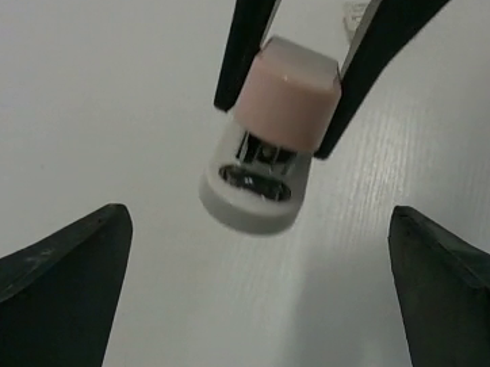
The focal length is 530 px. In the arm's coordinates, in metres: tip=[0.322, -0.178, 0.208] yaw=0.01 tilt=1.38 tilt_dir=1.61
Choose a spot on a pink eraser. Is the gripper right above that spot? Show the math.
Pink eraser: at (290, 90)
Where the gripper would land: (256, 218)
Offset right in the image ≈ 0.015 m
Offset up in the image ≈ 0.010 m
Image right, in the arm's axes = (cos(yaw), sin(yaw)) = (cos(0.01), sin(0.01)) = (1.000, 0.010)
Image up, in the arm's axes = (-sin(yaw), cos(yaw)) = (-0.010, 1.000)
Move = offset right × image right + offset up × image up = 0.015 × (1.000, 0.010) + 0.010 × (-0.010, 1.000) = (0.015, 0.010) m
New position = tip + move = (0.322, -0.178) + (0.015, 0.010) = (0.337, -0.168) m
Length of the move = √(0.015² + 0.010²) = 0.018 m
Lined up (within 0.02 m)? 0.018 < 0.02, so yes
